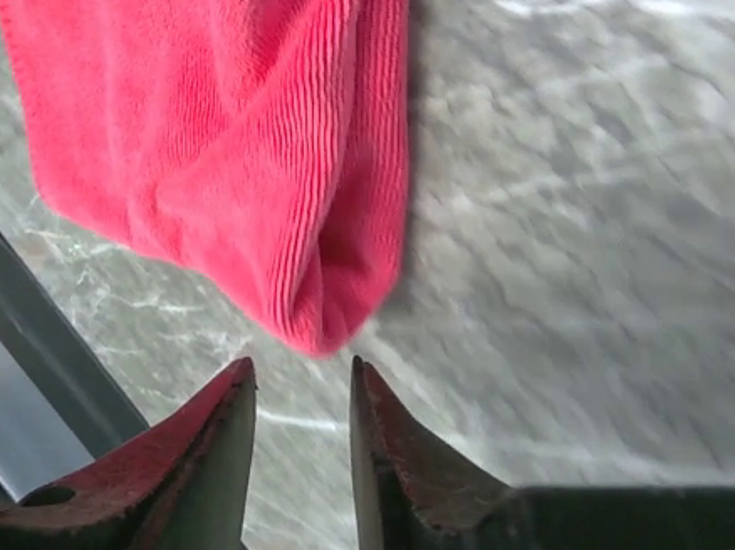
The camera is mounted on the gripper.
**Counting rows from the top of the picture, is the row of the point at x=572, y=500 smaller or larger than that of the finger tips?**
The row number is larger for the point at x=572, y=500.

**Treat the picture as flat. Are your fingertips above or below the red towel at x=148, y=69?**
The fingertips appear below the red towel at x=148, y=69 in the picture.

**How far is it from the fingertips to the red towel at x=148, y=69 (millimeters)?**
Close to 96 mm.

